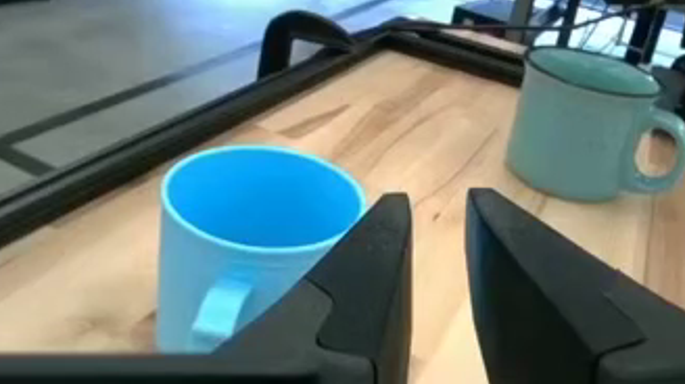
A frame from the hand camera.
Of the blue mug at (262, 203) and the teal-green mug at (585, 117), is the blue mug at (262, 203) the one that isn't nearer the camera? no
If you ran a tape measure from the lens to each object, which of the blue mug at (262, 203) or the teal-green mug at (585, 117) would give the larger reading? the teal-green mug
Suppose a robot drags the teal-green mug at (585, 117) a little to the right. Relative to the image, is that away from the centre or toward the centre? away from the centre
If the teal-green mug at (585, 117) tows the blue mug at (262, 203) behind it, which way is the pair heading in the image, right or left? right
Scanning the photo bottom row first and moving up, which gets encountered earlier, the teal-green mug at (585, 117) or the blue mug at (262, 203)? the blue mug
